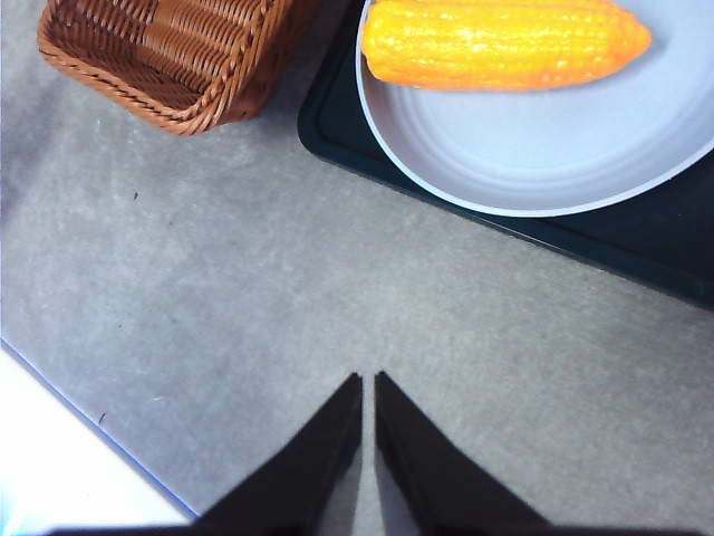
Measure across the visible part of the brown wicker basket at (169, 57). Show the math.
Actual size ≈ 14.7 cm
Edge pixels: (55, 67), (283, 67)
Size in the image = 283 − 55 = 228 px
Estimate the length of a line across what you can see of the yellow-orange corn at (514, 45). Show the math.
Actual size ≈ 13.5 cm
Edge pixels: (362, 45), (649, 45)
Size in the image = 649 − 362 = 287 px
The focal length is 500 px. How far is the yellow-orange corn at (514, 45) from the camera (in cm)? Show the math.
Distance from the camera = focal length × actual size / size in the image = 500 × 13.5 / 287 = 23.5 cm
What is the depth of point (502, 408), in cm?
24.8
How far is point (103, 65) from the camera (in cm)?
32.5
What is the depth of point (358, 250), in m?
0.294
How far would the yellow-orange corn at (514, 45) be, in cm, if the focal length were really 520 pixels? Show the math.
Distance from the camera = focal length × actual size / size in the image = 520 × 13.5 / 287 = 24.5 cm
